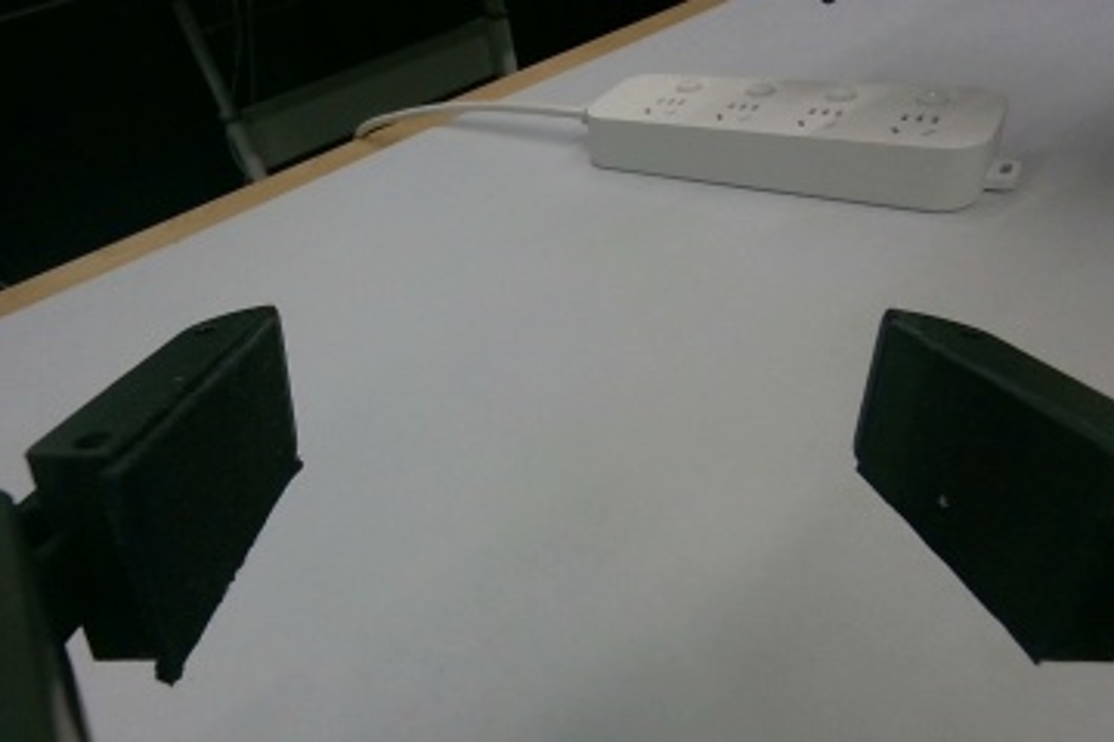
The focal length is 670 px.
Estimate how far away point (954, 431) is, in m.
0.082
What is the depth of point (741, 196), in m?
0.347
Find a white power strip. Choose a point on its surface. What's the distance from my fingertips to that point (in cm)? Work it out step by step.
Where the fingertips would meet: at (586, 383), depth ≈ 11.2 cm
White power strip: at (889, 146), depth ≈ 29.7 cm
Ahead = object depth - fingertip depth = 29.7 - 11.2 = 18.5 cm
Right of the fingertips ≈ 15.2 cm
Down from the fingertips ≈ -10.2 cm
Distance = sqrt(ahead^2 + right^2 + down^2) = sqrt(18.5^2 + 15.2^2 + (-10.2)^2) = 26.0 cm
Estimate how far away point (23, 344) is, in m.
0.384
